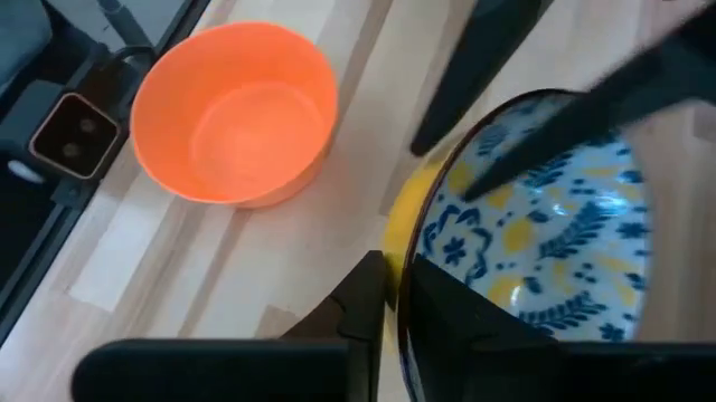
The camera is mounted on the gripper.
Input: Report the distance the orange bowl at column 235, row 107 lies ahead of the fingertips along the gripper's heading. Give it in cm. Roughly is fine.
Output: Approx. 16 cm
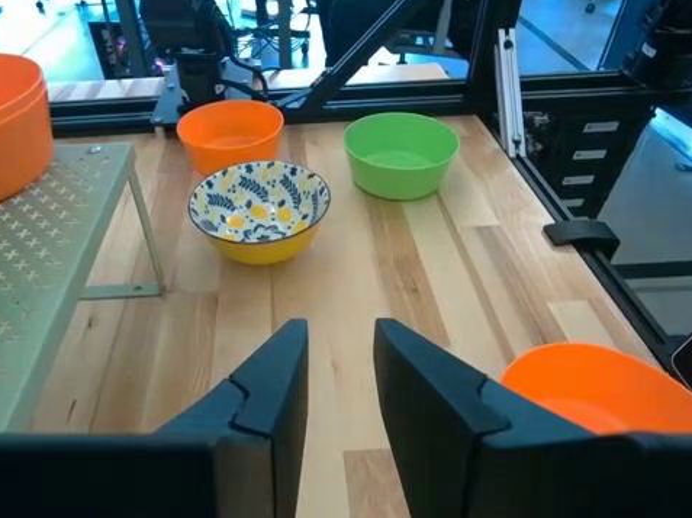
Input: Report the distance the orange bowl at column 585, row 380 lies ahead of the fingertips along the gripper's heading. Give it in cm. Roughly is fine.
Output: Approx. 15 cm
